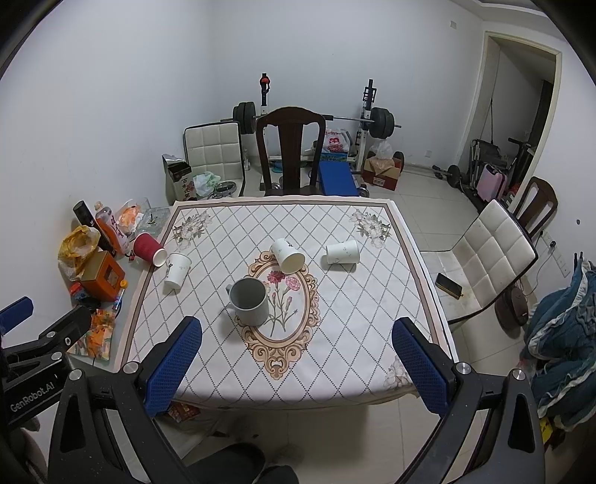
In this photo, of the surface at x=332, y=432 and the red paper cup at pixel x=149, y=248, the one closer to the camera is the red paper cup at pixel x=149, y=248.
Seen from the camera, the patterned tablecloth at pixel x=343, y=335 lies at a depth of 52.7 cm.
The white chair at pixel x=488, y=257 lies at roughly 83.9 cm from the camera.
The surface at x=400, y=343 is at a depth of 10.2 cm.
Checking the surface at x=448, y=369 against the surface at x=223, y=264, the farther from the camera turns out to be the surface at x=223, y=264.
